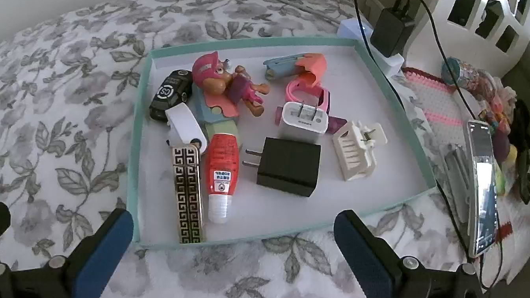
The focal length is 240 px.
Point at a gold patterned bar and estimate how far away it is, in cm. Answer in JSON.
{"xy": [184, 156], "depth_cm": 18.2}
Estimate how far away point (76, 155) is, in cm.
24.2
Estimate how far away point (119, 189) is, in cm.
22.1
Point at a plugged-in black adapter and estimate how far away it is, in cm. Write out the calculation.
Pixel: (289, 165)
Edges: (277, 188), (285, 139)
Size in pixels = √((285 - 277)² + (188 - 139)²) = 50 px
True size ≈ 4.3 cm
Distance = focal length × true size / size in pixels = 240 × 4.3 / 50 = 20.6 cm
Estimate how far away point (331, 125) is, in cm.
24.1
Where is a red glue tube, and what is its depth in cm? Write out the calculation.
Pixel: (221, 176)
Edges: (221, 223), (223, 133)
Size in pixels = √((223 - 221)² + (223 - 133)²) = 90 px
True size ≈ 7.6 cm
Distance = focal length × true size / size in pixels = 240 × 7.6 / 90 = 20.3 cm
